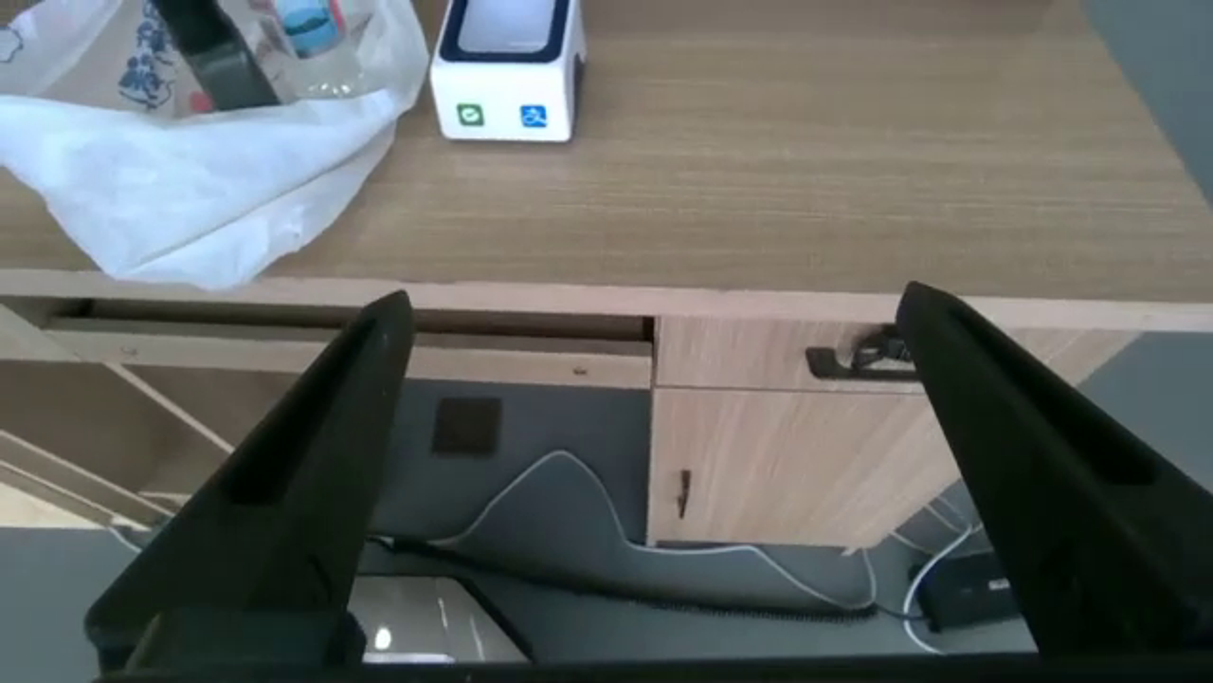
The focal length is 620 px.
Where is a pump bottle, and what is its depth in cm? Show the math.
Location: (205, 55)
Edge pixels: (189, 66), (241, 35)
Span in the image = sqrt((241 - 189)**2 + (66 - 35)**2) = 61 px
True span ~ 3.5 cm
Depth = focal length * true span / span in the image = 620 * 3.5 / 61 = 35.6 cm
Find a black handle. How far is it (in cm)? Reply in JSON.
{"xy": [863, 355], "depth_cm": 45.1}
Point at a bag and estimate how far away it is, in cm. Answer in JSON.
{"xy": [190, 162], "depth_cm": 35.5}
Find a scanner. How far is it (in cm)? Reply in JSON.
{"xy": [505, 76], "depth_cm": 41.8}
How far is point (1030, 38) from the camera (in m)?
0.520
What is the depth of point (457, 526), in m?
1.018
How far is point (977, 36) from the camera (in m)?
0.521
